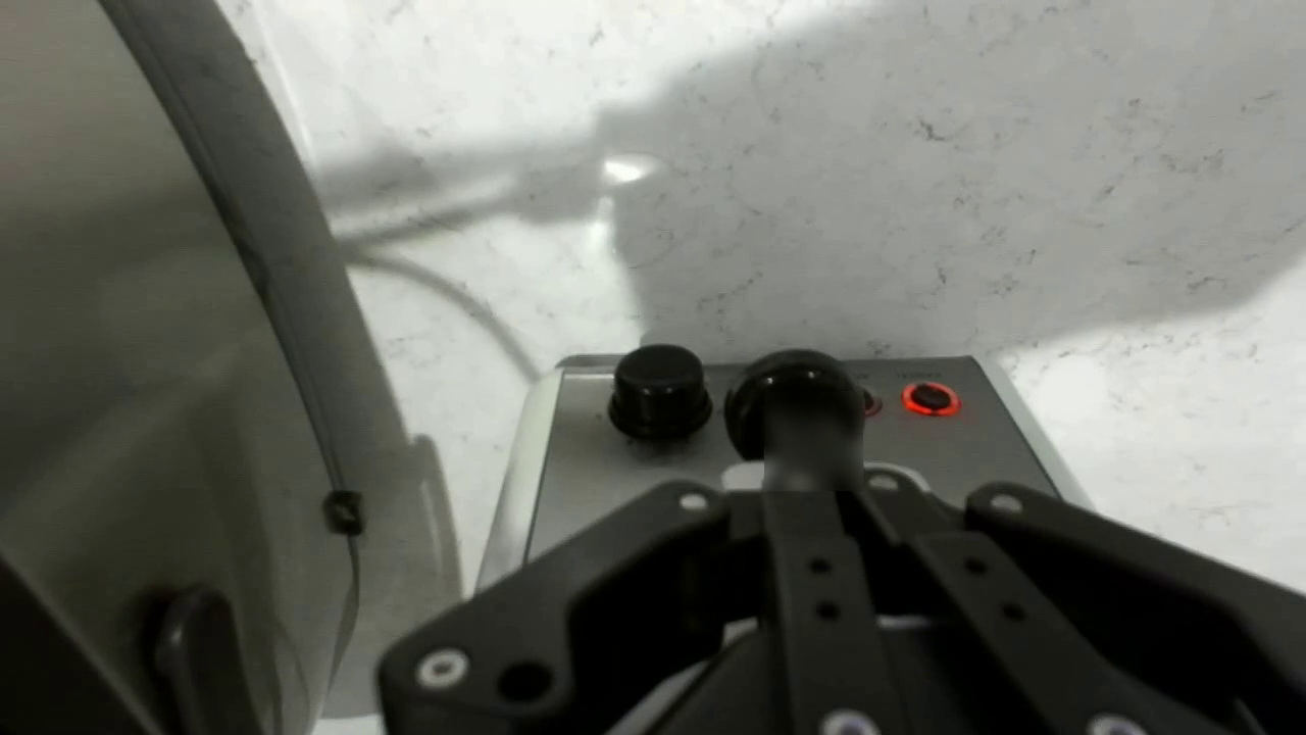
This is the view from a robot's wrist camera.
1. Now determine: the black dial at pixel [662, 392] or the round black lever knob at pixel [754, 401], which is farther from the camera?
the black dial
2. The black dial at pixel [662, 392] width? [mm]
27 millimeters
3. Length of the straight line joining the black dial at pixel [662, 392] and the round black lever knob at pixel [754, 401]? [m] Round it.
0.04 meters
